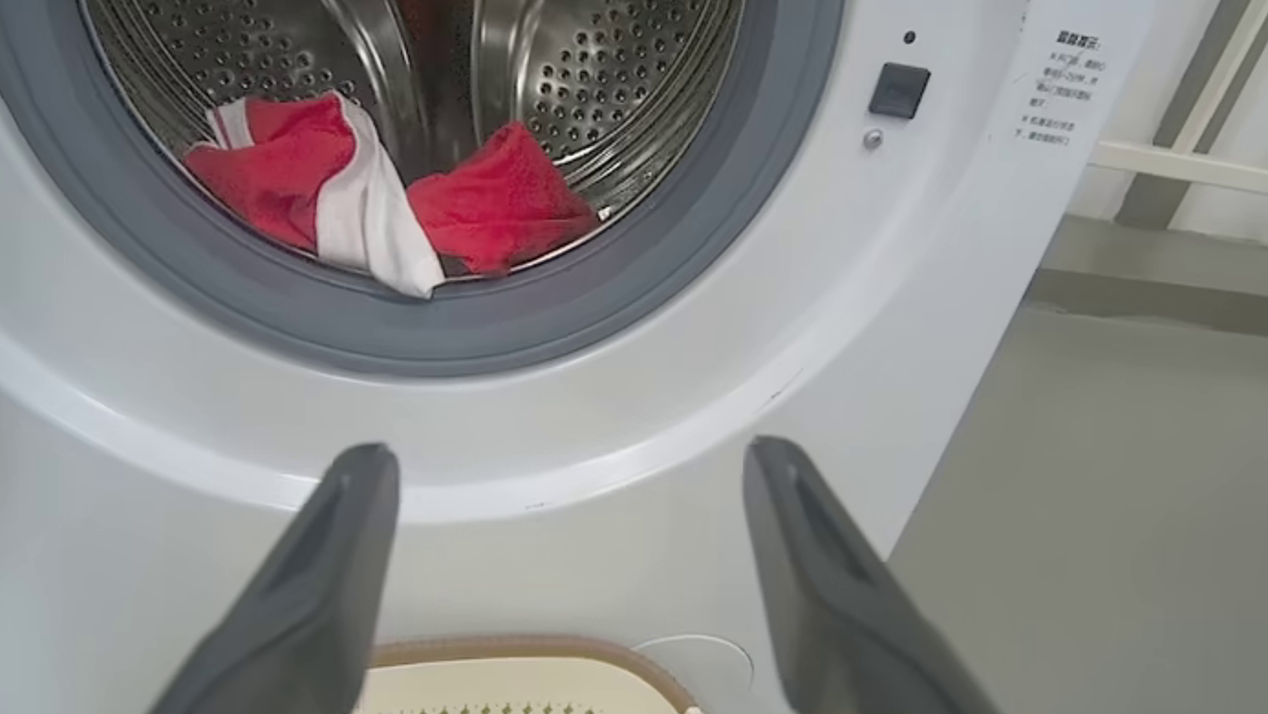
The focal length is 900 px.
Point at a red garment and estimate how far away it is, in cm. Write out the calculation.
Position in the image: (498, 211)
Edge pixels: (434, 248), (557, 172)
Size in the image = √((557 - 434)² + (248 - 172)²) = 145 px
Actual size ≈ 7.6 cm
Distance = focal length × actual size / size in the image = 900 × 7.6 / 145 = 47.2 cm
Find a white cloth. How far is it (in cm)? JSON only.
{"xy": [368, 229], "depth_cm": 44.7}
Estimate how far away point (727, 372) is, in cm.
44.1
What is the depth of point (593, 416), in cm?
45.1
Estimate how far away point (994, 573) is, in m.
0.797
